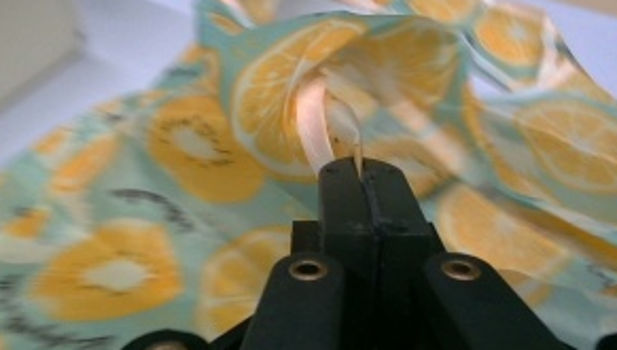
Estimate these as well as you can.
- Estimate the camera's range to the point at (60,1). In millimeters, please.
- approx. 240 millimeters
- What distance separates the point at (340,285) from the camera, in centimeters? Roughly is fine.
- approx. 7 centimeters
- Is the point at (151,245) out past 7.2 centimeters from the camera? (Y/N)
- Y
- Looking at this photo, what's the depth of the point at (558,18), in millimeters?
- approx. 285 millimeters
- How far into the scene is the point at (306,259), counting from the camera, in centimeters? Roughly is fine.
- approx. 7 centimeters
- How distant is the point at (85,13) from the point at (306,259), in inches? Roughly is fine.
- approx. 12 inches
